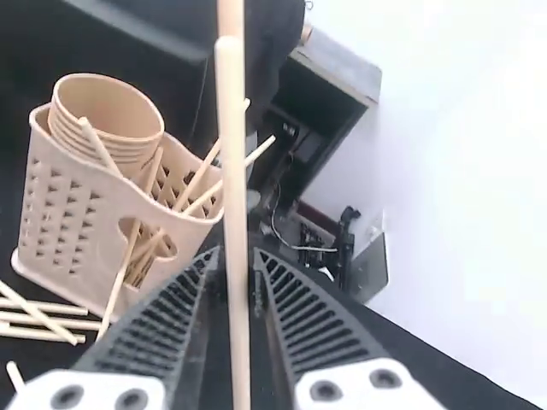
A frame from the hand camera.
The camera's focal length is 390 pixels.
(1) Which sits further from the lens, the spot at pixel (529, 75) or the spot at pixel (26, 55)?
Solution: The spot at pixel (529, 75) lies farther out.
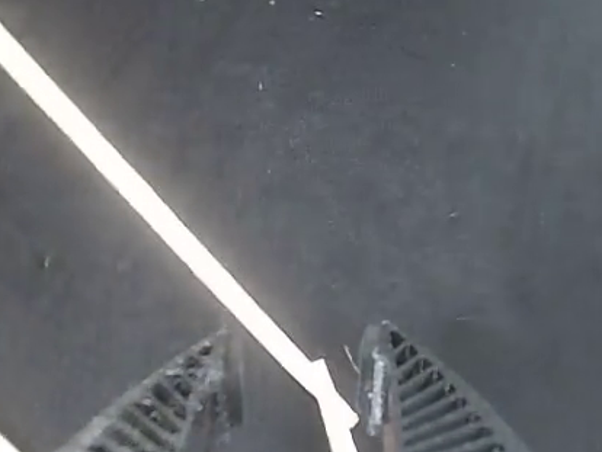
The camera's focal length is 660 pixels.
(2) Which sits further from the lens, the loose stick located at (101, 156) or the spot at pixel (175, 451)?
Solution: The loose stick located at (101, 156) lies farther out.
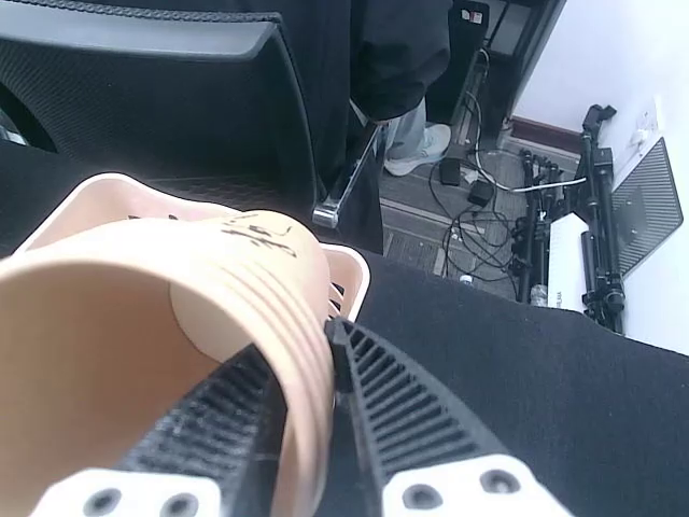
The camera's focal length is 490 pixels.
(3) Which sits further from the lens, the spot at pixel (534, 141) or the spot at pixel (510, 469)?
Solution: The spot at pixel (534, 141) lies farther out.
